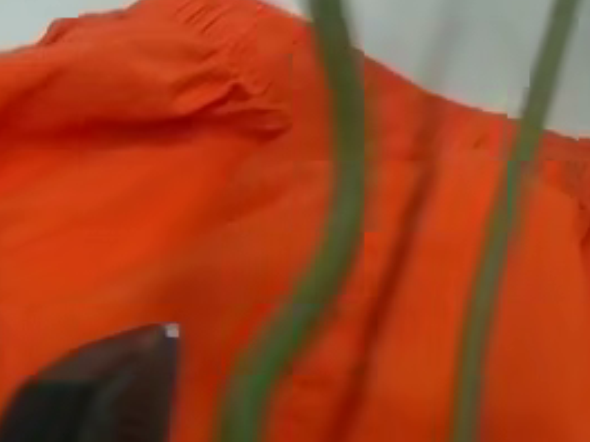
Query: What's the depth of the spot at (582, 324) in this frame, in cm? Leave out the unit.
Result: 19.8
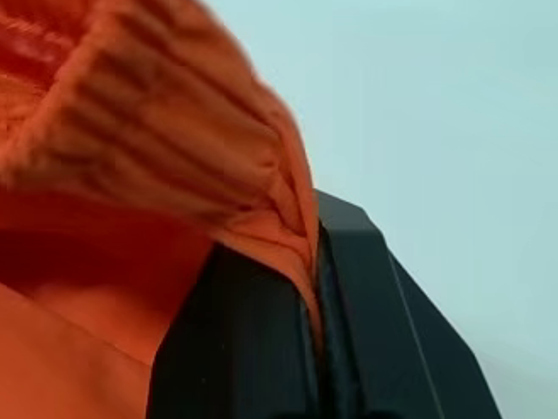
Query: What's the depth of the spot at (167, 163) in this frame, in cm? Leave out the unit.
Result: 6.4
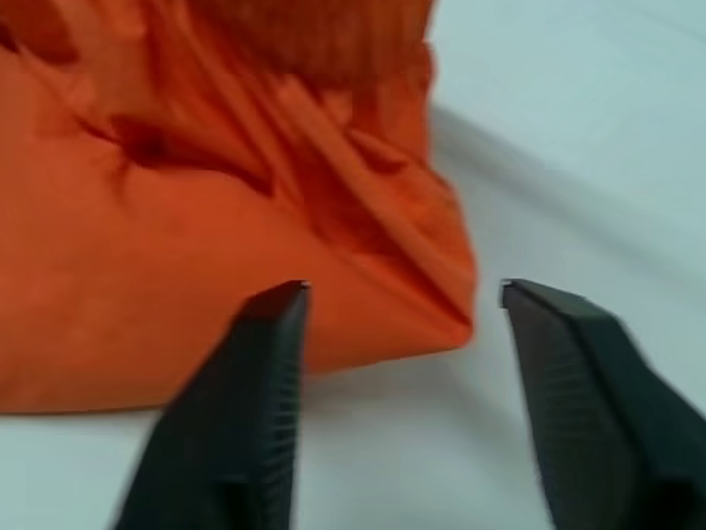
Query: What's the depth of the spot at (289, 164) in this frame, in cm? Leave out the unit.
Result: 14.9
